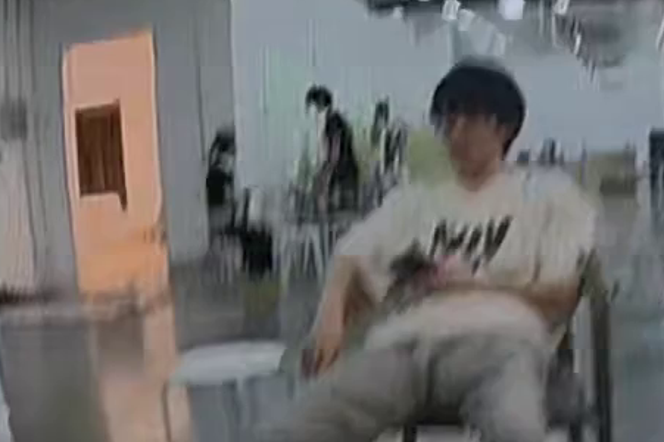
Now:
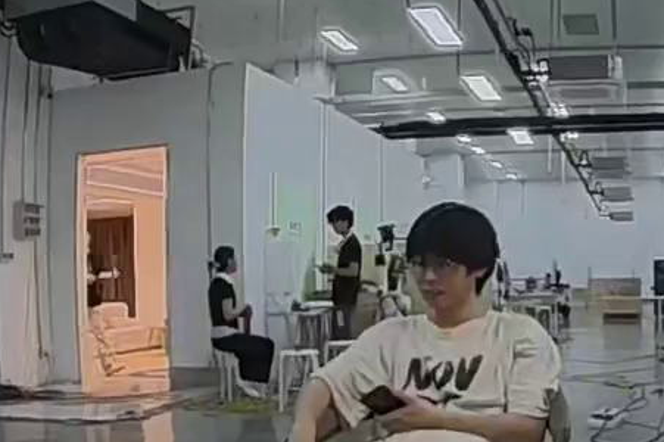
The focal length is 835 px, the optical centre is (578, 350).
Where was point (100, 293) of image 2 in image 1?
[91, 189]
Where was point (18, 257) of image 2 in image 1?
[6, 159]
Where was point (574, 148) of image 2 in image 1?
[567, 16]
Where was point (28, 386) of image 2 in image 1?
[25, 290]
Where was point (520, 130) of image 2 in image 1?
out of view
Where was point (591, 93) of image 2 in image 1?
out of view
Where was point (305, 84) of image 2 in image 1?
out of view
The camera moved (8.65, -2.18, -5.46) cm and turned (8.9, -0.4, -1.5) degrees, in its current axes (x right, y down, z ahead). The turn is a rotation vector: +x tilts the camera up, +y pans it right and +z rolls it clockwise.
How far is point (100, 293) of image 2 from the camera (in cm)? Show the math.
Match in image 1: (91, 189)
Lens distortion: too large to triangulate
Depth ≈ 687.2 cm
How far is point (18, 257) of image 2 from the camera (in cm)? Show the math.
Match in image 1: (6, 159)
Lens distortion: too large to triangulate
Depth ≈ 648.7 cm
